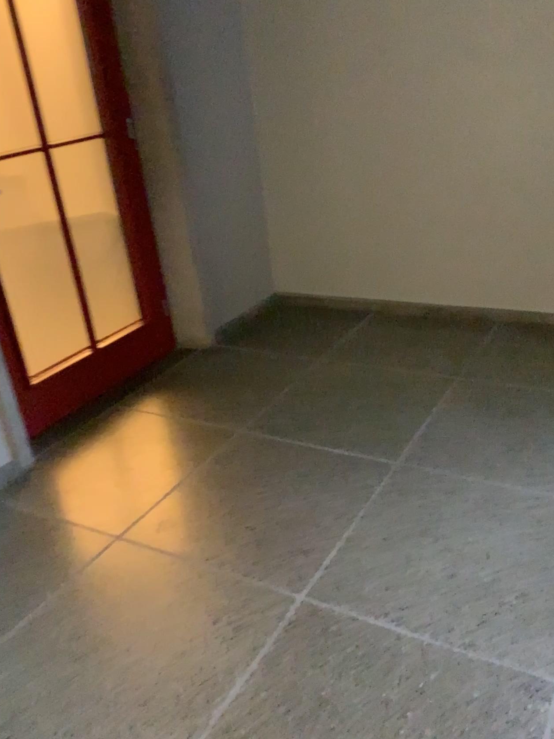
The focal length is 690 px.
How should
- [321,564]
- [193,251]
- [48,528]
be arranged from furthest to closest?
[193,251] > [48,528] > [321,564]

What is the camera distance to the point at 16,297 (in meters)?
2.78

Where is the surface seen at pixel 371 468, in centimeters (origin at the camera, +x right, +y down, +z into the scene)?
(33, 35, 245)

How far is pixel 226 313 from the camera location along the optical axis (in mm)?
3849

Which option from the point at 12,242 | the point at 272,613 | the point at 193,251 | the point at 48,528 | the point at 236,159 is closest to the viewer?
the point at 272,613

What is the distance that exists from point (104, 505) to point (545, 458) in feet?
5.03

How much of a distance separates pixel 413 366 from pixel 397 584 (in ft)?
4.66

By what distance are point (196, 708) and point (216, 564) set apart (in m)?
0.50

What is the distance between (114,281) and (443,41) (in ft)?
6.10

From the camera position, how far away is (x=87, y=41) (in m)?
2.96

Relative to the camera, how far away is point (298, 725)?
1.54 m

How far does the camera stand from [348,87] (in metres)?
3.43

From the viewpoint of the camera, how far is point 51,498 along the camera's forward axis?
8.12 ft

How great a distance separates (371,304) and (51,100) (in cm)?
192

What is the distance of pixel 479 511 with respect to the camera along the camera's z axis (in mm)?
2164

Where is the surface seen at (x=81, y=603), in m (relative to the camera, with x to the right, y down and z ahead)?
(-0.55, 0.66, 1.96)

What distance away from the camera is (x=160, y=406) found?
306 cm

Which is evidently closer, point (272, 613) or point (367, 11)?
point (272, 613)

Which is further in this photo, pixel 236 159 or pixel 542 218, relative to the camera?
pixel 236 159

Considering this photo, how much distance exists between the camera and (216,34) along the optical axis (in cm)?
345

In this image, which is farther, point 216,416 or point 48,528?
point 216,416

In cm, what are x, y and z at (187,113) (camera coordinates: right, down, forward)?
(-43, -123, 334)

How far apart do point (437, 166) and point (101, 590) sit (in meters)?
2.48
